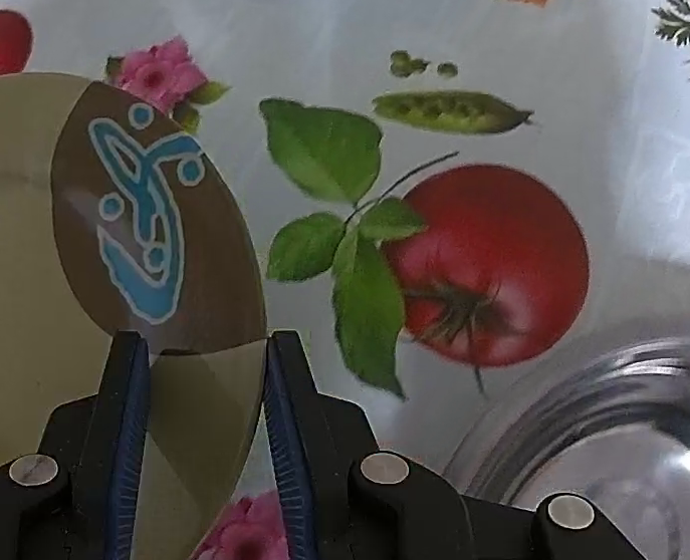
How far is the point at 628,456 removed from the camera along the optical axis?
0.171 metres

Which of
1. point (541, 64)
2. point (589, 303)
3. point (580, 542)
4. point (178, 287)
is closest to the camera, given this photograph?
point (580, 542)

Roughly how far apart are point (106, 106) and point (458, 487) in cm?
12.2

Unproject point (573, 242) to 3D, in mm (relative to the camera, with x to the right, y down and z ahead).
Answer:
(75, -10, 193)

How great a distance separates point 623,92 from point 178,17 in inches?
7.19

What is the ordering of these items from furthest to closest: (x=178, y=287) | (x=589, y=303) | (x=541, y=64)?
(x=541, y=64)
(x=589, y=303)
(x=178, y=287)

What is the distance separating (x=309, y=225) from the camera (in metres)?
0.202

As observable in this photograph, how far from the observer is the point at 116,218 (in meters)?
0.132

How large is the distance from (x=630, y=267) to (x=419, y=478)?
0.136 meters

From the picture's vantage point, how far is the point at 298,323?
193mm

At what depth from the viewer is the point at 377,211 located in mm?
202

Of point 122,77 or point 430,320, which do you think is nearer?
point 430,320

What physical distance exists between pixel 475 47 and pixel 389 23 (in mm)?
35

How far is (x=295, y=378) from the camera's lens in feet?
0.352

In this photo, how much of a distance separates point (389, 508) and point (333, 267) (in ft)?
0.408

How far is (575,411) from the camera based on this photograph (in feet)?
0.481

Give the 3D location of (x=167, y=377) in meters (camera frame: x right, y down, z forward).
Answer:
(-0.035, 0.021, 0.122)

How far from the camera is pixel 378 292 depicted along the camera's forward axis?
7.62 inches

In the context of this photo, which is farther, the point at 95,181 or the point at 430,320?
the point at 430,320

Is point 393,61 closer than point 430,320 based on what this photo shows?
No

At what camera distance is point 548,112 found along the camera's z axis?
207mm

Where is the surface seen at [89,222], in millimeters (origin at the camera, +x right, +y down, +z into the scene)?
(-59, -13, 134)

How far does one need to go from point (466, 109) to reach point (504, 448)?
0.120m
